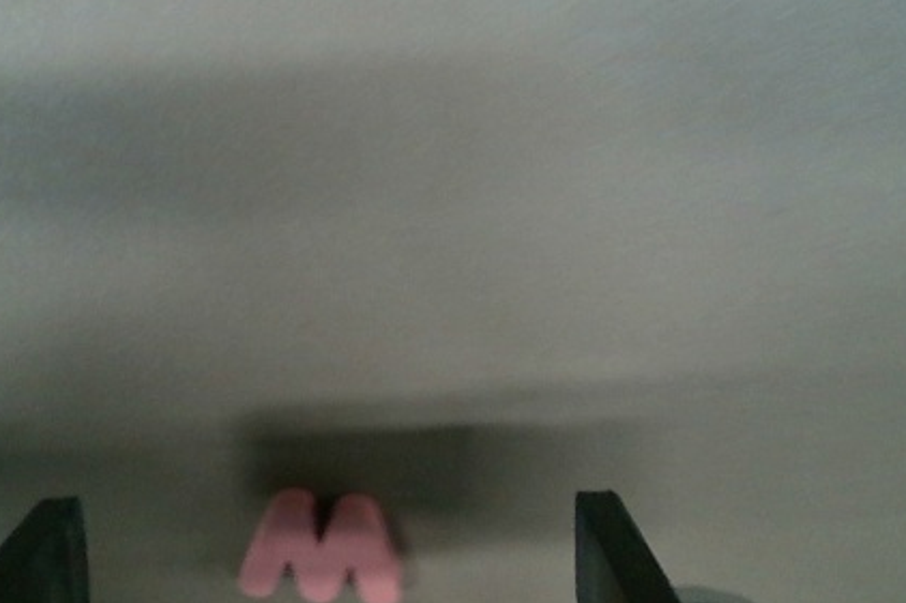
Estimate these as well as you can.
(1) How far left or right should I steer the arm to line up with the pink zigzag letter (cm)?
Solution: right by 0.4
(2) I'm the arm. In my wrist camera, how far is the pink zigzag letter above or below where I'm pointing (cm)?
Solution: down by 1.8
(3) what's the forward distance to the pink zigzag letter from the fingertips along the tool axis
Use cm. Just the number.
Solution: 1.5
